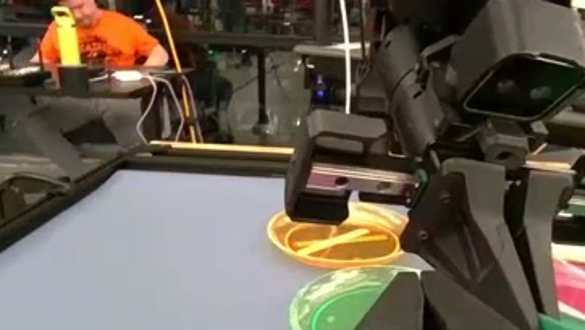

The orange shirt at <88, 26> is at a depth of 2.55 meters.
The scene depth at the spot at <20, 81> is 2.02 meters.
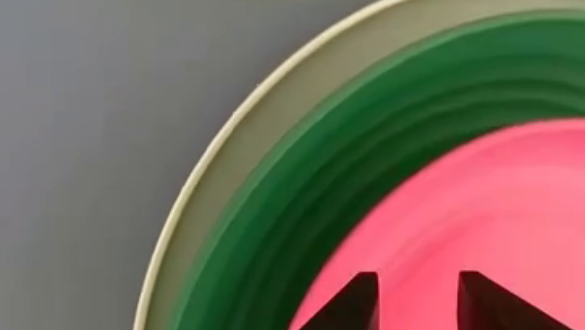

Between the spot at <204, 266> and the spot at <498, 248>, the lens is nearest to the spot at <204, 266>.
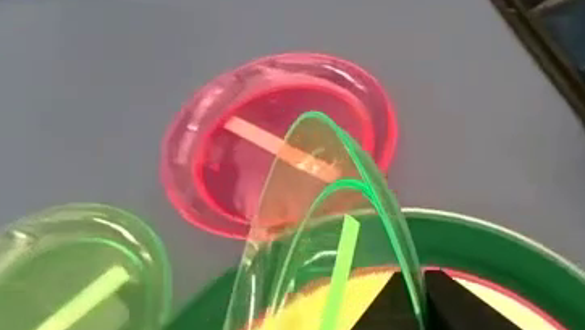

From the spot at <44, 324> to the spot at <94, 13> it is 0.33 meters.
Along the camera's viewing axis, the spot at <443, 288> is 0.09 meters out.
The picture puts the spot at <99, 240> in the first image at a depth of 0.56 meters.
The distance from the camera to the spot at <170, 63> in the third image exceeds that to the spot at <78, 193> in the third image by 0.07 meters.
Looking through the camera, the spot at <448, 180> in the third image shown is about 0.32 meters away.
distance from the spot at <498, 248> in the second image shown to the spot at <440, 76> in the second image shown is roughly 0.06 meters
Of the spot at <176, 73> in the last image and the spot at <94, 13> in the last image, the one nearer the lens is the spot at <176, 73> in the last image.
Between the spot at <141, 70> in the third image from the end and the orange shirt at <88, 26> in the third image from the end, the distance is 0.46 meters.
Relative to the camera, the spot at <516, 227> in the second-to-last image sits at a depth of 0.17 meters.
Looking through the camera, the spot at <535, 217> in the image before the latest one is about 0.17 meters away.
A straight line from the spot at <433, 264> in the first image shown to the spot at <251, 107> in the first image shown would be 3.30 meters long.
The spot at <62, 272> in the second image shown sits 0.16 meters from the camera.
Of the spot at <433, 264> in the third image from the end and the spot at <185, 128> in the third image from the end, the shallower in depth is the spot at <433, 264> in the third image from the end.
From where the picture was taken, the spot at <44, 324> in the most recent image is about 0.33 meters away.
